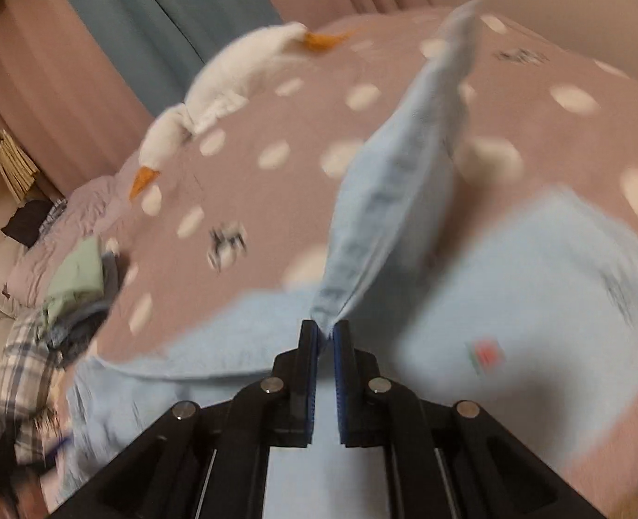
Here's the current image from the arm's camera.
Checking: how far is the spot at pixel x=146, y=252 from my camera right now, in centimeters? About 55.2 cm
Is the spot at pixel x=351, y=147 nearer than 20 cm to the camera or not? No
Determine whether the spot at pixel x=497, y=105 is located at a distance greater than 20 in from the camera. No
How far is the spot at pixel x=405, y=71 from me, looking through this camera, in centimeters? About 45.3 cm
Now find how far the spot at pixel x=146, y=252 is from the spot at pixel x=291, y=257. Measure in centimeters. About 43.5 cm
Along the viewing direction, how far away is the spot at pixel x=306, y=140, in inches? About 18.4 in
